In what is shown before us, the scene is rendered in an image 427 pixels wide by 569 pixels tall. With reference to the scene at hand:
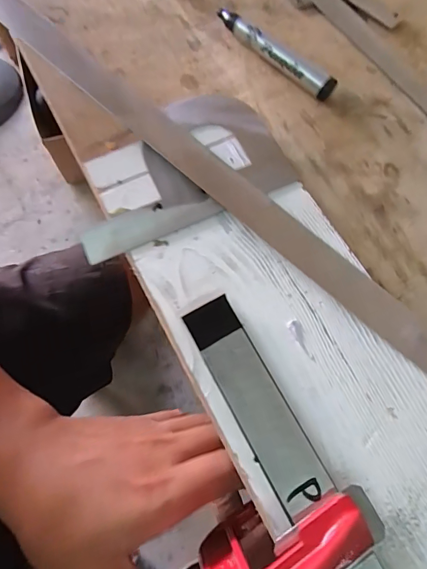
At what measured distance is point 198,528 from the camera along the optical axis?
84.9 cm

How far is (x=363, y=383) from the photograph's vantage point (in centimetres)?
22.6

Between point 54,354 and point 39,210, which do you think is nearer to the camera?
point 54,354

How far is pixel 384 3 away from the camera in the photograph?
32.4cm

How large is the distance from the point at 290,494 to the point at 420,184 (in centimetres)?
22.2

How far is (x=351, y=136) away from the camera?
0.947 feet

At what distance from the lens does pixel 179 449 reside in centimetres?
26.2

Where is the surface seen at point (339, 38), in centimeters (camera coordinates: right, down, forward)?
(10.9, -21.4, 31.3)

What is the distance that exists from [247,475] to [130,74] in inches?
11.37

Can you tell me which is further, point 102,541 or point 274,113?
point 274,113

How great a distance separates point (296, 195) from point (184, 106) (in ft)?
0.339

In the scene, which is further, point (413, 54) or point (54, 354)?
point (54, 354)

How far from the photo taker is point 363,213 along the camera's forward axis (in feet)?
0.898

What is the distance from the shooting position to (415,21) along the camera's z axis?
323mm

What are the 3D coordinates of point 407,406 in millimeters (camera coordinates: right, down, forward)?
(104, 63, 224)

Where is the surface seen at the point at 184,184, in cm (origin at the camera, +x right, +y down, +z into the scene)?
(-1.9, -6.6, 24.7)

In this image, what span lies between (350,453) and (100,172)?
0.217 m

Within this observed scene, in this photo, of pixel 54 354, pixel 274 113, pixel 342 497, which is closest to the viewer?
pixel 342 497

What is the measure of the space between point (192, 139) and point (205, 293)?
4.30 inches

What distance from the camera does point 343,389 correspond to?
22.5 centimetres

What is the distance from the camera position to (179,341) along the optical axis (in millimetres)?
227

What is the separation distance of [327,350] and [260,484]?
77mm

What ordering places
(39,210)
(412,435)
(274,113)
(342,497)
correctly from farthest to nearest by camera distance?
(39,210), (274,113), (412,435), (342,497)
